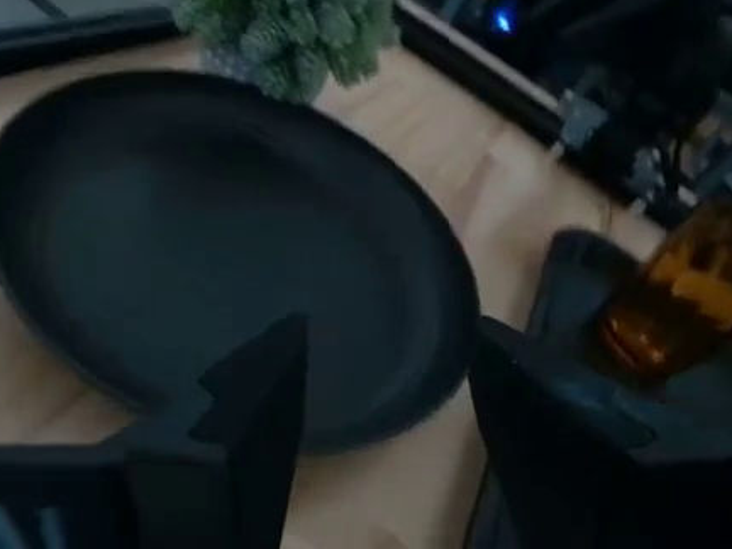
- Do we move right or left to line up with the amber cup? Tell me briefly.
- Right!
- Along the tool's pointing axis, how far past the tip is the amber cup (metres)? Tell me briefly.
- 0.205 m ahead.
